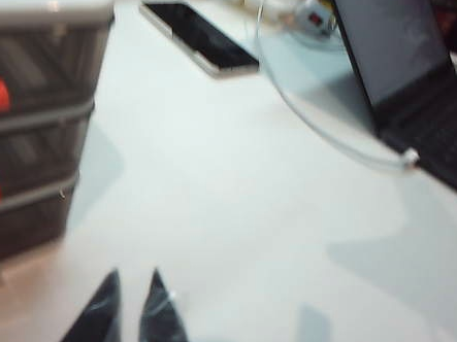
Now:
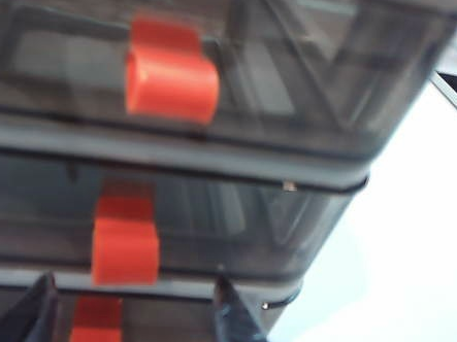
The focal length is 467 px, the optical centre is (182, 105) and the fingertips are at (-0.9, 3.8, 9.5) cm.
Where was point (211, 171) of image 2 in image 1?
[12, 130]
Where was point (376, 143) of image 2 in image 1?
[93, 86]
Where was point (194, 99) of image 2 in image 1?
out of view
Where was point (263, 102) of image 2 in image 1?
[30, 81]
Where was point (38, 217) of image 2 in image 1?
out of view
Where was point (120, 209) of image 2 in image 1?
out of view
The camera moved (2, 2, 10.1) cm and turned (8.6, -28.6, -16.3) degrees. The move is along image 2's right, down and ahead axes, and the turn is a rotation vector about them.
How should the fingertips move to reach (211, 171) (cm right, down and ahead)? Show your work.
Match in image 1: (12, 130)
Lens distortion: small
With the camera's turn undone = (12, 130) rotated by (-8.6, 28.6, 16.3) degrees = (239, 184)
Shift in x = 239 − 211 = 28 px
Pixels from centre = 239 − 182 = 57 px
Depth = (focal length × move right − pixels from centre × move ahead) ÷ shift = (467 × 2 − 57 × 10.1) ÷ 28 = (934 − 575.7) ÷ 28 = 358.3 ÷ 28 = 12.8 cm
Right of the camera = (x − centre x) × depth ÷ focal length = (211 − 182) × 12.8 ÷ 467 = 0.8 cm
Down from the camera = (y − centre y) × depth ÷ focal length = (171 − 105) × 12.8 ÷ 467 = 1.8 cm
From the fingertips = (right, down, depth) − fingertips = (0.8, 1.8, 12.8) − (-0.9, 3.8, 9.5) = (1.7, -2.0, 3.3) cm
If I closed now, would that point be between the fingertips? no
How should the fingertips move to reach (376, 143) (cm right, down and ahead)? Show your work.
Match in image 1: (93, 86)
Lens distortion: too large to triangulate
Estimated depth ≈ 12.3 cm
Right of the camera = (x − centre x) × depth ÷ focal length = (376 − 182) × 12.3 ÷ 467 = 5.1 cm
Down from the camera = (y − centre y) × depth ÷ focal length = (143 − 105) × 12.3 ÷ 467 = 1.0 cm
From the fingertips = (right, down, depth) − fingertips = (5.1, 1.0, 12.3) − (-0.9, 3.8, 9.5) = (6.0, -2.8, 2.8) cm
If I closed now, would that point be between the fingertips? no
